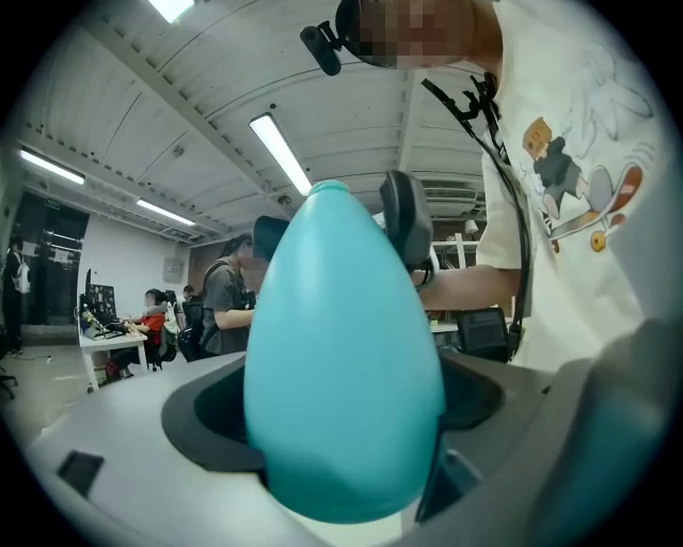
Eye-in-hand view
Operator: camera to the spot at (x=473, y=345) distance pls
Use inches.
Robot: About 42.5 in.
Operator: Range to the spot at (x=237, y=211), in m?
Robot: 2.935 m or so.
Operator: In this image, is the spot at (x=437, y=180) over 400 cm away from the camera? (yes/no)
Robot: No.
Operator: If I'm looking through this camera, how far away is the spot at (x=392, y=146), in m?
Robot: 1.707 m or so.
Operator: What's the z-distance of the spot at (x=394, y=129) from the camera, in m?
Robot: Maybe 1.448 m.
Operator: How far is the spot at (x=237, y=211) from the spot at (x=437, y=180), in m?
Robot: Approximately 3.811 m.
